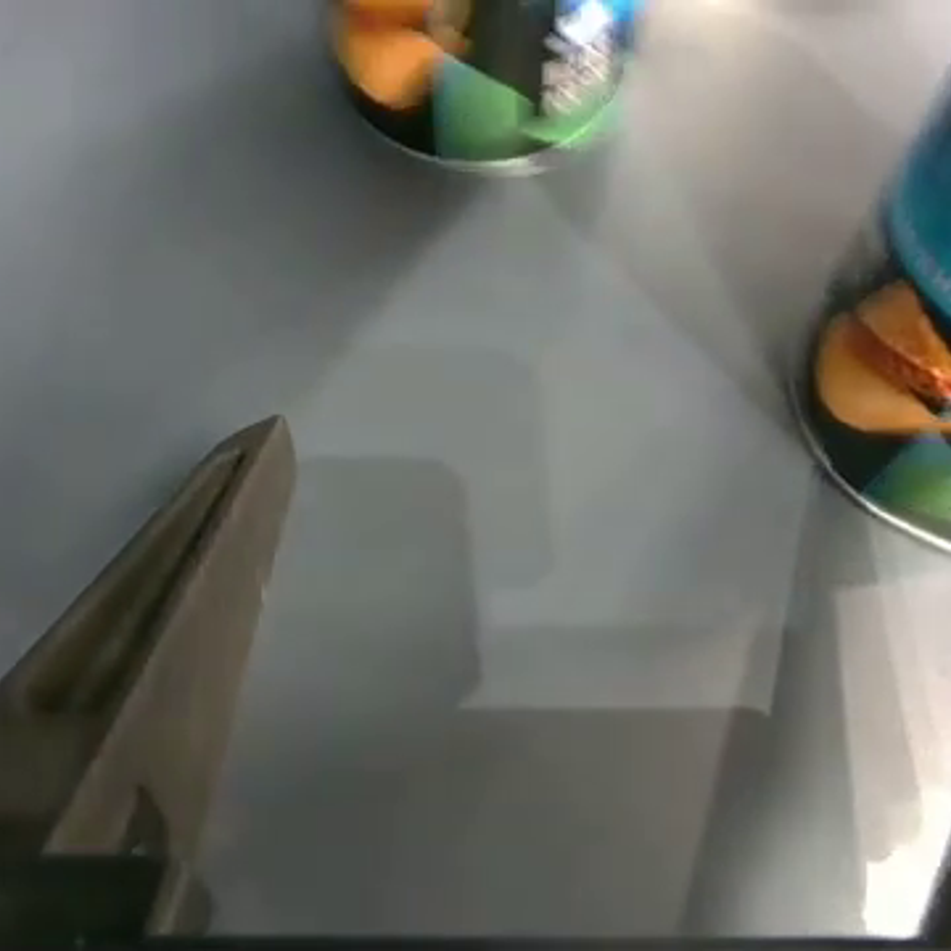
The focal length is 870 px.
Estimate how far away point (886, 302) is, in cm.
12.7
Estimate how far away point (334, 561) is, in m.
0.147
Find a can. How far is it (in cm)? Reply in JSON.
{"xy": [479, 77], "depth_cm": 16.4}
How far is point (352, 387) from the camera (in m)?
0.160
